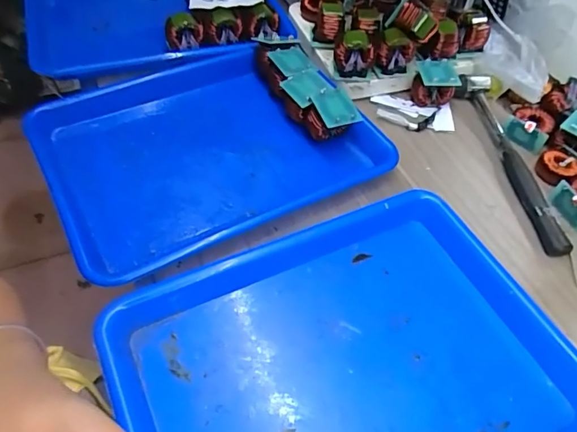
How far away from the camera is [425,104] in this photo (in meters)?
0.582

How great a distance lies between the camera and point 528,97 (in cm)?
55.5

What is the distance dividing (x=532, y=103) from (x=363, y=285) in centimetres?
33.7

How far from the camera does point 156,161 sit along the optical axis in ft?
1.615

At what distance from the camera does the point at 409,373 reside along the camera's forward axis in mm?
369

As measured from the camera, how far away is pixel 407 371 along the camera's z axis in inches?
14.54

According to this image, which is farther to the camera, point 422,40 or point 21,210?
point 21,210

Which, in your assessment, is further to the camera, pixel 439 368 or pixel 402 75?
pixel 402 75

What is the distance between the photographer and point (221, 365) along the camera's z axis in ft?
1.177

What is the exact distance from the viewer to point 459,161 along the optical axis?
21.00 inches

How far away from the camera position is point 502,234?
47.3 centimetres

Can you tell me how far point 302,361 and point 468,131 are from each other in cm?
36.7

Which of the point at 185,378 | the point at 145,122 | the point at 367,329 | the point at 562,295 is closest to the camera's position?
the point at 185,378

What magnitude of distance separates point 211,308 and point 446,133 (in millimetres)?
358

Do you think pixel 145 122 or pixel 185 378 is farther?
pixel 145 122

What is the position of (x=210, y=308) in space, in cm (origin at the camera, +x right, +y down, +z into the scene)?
(-6.6, 7.9, 38.6)

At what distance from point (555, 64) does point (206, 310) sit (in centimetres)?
56.3

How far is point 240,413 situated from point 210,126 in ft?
1.049

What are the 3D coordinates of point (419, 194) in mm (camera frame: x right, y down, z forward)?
(132, -21, 457)

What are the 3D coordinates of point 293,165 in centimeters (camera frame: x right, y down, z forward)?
(0.5, -5.6, 50.0)

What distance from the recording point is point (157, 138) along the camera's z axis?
20.21 inches

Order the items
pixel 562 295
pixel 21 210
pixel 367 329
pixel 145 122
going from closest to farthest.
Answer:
pixel 367 329 < pixel 562 295 < pixel 145 122 < pixel 21 210

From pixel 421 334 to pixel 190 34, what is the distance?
452mm
